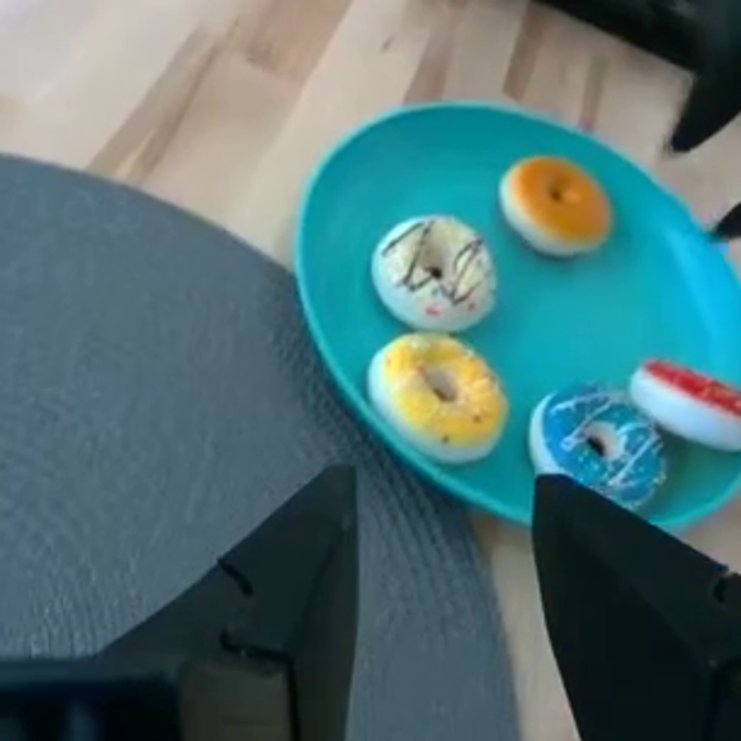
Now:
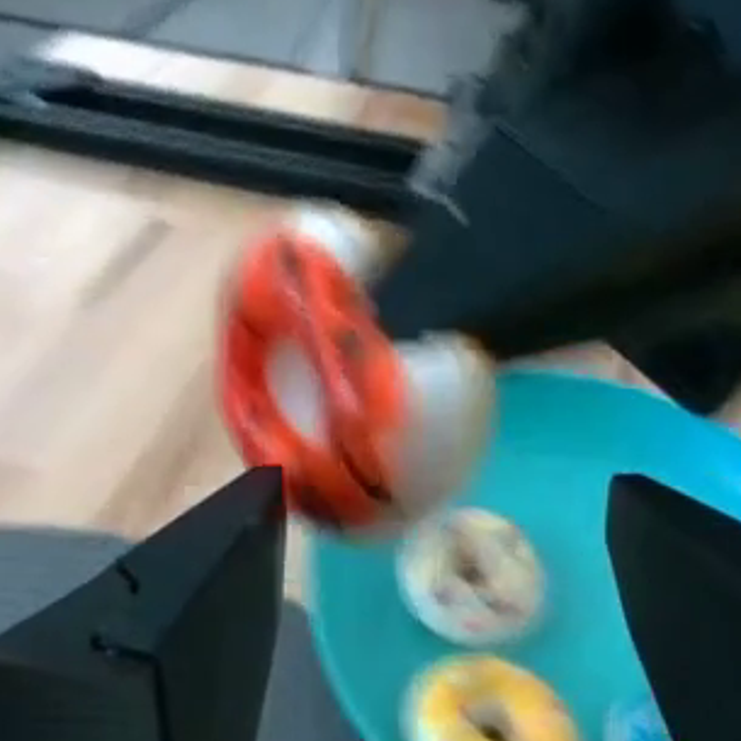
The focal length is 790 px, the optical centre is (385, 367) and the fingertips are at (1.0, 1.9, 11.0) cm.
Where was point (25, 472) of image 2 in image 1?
[16, 105]
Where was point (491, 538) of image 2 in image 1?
[456, 243]
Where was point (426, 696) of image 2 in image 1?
[392, 353]
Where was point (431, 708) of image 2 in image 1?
[395, 363]
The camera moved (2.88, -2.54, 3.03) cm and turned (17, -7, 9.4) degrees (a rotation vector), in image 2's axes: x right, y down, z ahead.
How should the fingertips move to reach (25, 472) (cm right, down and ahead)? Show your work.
In image 1: (16, 105)
Lens distortion: small
With the camera's turn undone = (16, 105) rotated by (-17, 7, -9.4) degrees = (124, 404)
Disparity in x = 124 - 25 = 99 px
Pixels from centre = 124 - 385 = -261 px
Depth = (focal length * move right - pixels from centre * move ahead) / disparity = (790 * 2.88 - (-261) * 3.03) / 99 = (2275.2 - (-790.83)) / 99 = 3066.03 / 99 = 31.0 cm
Right of the camera = (x - centre x) * depth / focal length = (25 - 385) * 31.0 / 790 = -14.1 cm
Down from the camera = (y - centre y) * depth / focal length = (472 - 367) * 31.0 / 790 = 4.1 cm
Offset = (right, down, depth) - fingertips = (-14.1, 4.1, 31.0) - (1.0, 1.9, 11.0) = (-15.1, 2.2, 20.0) cm
If I closed now, would that point be between the fingertips? no
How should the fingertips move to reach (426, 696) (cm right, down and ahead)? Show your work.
In image 1: (392, 353)
Lens distortion: small
With the camera's turn undone = (392, 353) rotated by (-17, 7, -9.4) degrees = (509, 584)
Disparity in y = 584 - 696 = -112 px
Pixels from centre = 584 - 367 = 217 px
Depth = (focal length * move down - pixels from centre * move ahead) / disparity = (790 * (-2.54) - 217 * 3.03) / (-112) = (-2006.6 - 657.51) / (-112) = -2664.11 / (-112) = 23.8 cm
Right of the camera = (x - centre x) * depth / focal length = (426 - 385) * 23.8 / 790 = 1.2 cm
Down from the camera = (y - centre y) * depth / focal length = (696 - 367) * 23.8 / 790 = 9.9 cm
Offset = (right, down, depth) - fingertips = (1.2, 9.9, 23.8) - (1.0, 1.9, 11.0) = (0.2, 8.0, 12.8) cm
If I closed now, would that point be between the fingertips? no
